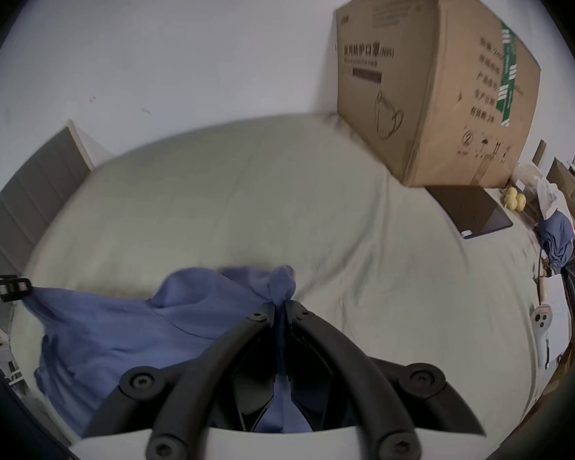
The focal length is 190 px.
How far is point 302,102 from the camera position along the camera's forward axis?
0.741 metres

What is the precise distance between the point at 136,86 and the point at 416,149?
1130 mm

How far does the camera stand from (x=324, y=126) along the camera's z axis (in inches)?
24.79

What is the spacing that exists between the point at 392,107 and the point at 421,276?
1.265 ft

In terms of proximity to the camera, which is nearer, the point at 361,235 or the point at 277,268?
the point at 277,268

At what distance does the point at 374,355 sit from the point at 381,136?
0.504 meters

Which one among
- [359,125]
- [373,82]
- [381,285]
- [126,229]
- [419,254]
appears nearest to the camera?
[381,285]

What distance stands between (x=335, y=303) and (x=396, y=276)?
10.2 cm

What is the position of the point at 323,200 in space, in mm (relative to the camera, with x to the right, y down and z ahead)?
(69, -55, 359)

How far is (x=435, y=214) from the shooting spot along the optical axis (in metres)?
0.317

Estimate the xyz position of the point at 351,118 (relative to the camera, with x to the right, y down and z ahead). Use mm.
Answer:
(246, -418, 616)

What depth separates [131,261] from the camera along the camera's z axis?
0.287 metres

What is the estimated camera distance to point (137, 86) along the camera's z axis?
0.538m

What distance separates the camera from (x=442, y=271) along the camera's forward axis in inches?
9.46

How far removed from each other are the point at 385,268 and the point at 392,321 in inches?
3.14

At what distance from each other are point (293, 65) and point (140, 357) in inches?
38.89

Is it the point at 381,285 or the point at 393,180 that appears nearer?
the point at 381,285

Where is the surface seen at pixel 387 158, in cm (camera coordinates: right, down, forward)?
(26.2, -18.4, 43.4)

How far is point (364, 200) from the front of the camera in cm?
35.4

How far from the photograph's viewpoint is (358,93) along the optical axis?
0.511m

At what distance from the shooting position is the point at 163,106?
0.658m

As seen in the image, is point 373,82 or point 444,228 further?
point 373,82

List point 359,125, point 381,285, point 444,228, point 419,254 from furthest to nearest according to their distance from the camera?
point 359,125 → point 444,228 → point 419,254 → point 381,285
